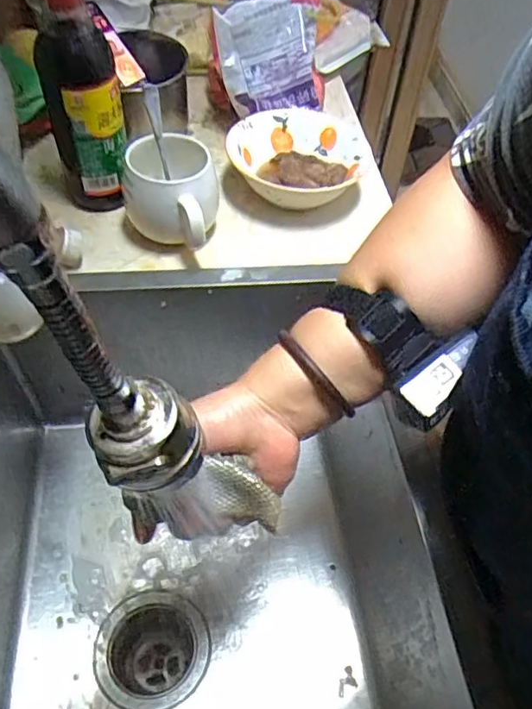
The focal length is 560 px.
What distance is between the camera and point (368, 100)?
4.222ft

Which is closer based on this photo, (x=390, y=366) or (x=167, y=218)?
(x=390, y=366)

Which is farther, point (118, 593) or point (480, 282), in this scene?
point (118, 593)

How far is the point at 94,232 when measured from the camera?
56.9 cm

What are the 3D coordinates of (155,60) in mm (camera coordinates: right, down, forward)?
(-139, -370, 744)

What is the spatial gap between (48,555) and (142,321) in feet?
0.860

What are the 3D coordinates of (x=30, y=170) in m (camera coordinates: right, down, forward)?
(-0.251, -0.195, 0.619)

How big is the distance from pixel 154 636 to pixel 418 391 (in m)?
0.430

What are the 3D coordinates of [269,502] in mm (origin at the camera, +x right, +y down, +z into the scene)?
(2, 95, 353)

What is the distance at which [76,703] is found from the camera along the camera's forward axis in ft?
1.601

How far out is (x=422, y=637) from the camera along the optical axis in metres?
0.397

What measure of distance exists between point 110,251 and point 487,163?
1.175 ft

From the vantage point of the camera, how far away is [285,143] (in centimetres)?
65.6

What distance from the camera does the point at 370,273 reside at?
365 millimetres

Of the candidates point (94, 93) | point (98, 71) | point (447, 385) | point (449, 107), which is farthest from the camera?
point (449, 107)

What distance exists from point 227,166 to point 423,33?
826mm

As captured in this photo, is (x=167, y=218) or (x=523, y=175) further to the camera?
(x=167, y=218)

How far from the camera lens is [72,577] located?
0.552 m

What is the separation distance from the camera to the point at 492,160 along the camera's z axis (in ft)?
1.075

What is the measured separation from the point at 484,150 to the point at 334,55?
52.9 cm

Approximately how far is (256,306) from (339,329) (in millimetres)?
219

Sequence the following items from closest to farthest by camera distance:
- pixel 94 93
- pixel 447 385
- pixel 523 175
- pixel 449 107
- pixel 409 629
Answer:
pixel 523 175 < pixel 447 385 < pixel 409 629 < pixel 94 93 < pixel 449 107

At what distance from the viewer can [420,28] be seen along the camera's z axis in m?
1.214
